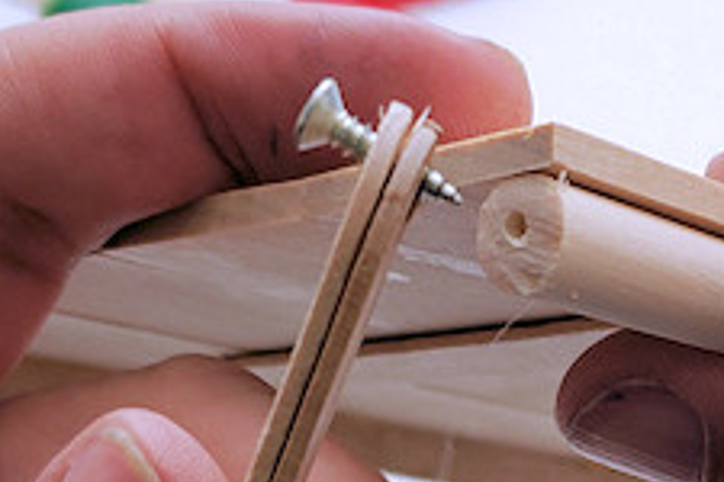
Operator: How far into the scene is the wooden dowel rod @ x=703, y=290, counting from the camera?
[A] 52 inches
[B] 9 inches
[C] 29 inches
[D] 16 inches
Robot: B
